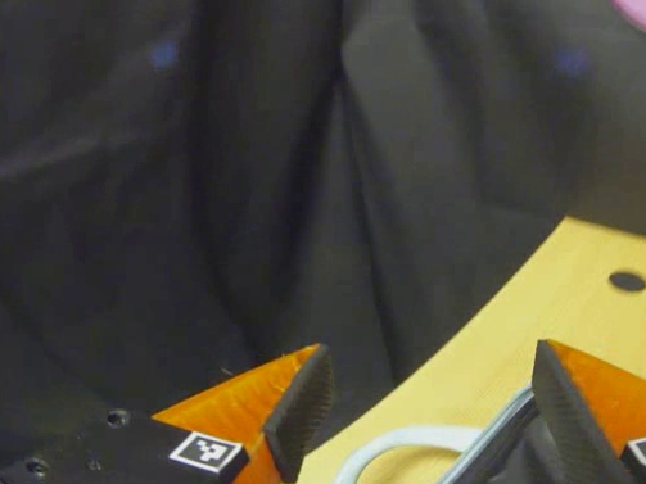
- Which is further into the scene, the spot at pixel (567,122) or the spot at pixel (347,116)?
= spot at pixel (347,116)
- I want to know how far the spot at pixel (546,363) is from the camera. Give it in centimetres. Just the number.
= 11.6
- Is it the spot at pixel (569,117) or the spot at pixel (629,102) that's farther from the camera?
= spot at pixel (569,117)
